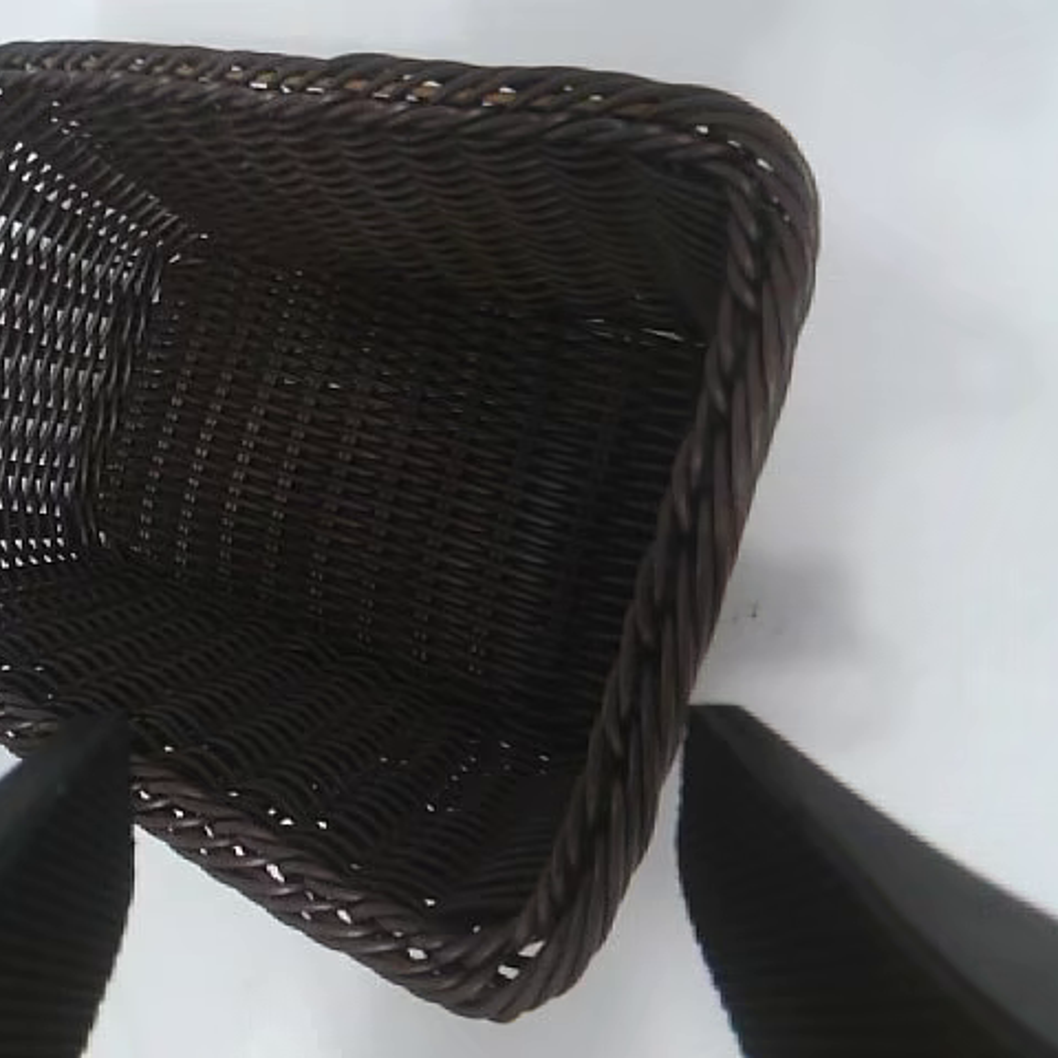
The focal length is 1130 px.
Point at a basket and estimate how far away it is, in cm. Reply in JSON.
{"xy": [303, 413], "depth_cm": 38.0}
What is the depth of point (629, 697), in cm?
20.2
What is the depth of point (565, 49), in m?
0.36
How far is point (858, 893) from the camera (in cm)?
8.2
